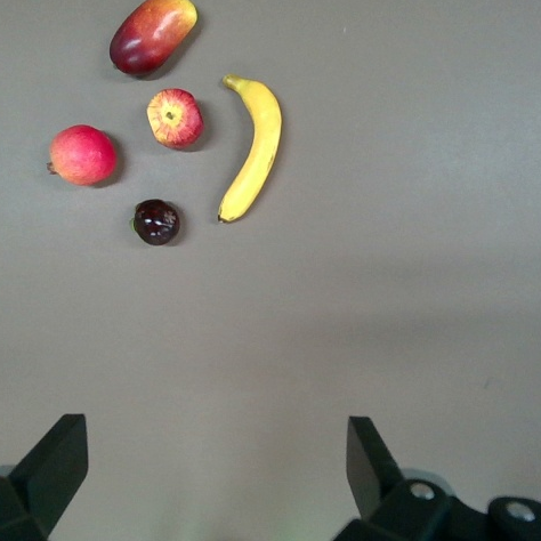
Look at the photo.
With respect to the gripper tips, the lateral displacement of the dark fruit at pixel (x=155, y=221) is 10.4 centimeters left.
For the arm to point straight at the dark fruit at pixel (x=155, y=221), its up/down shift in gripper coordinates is 9.0 centimeters up.
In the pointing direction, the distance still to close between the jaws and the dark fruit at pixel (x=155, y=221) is 41.0 centimeters.
